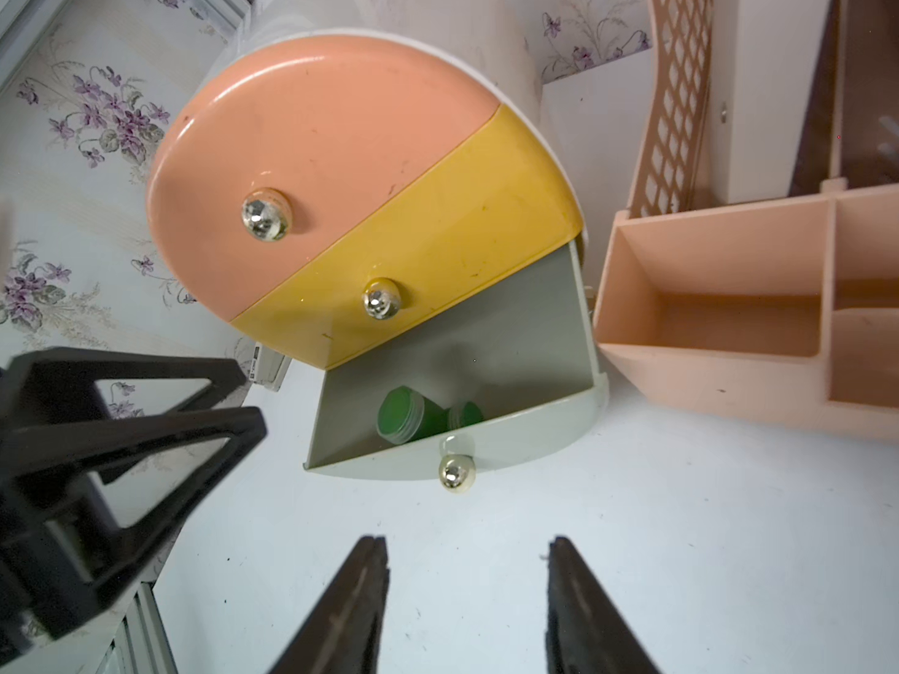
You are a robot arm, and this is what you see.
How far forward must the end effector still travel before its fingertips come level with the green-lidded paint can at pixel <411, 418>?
13.0 cm

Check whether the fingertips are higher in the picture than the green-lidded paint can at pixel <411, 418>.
no

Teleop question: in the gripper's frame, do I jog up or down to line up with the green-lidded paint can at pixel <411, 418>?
down

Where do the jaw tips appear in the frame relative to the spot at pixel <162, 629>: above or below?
above

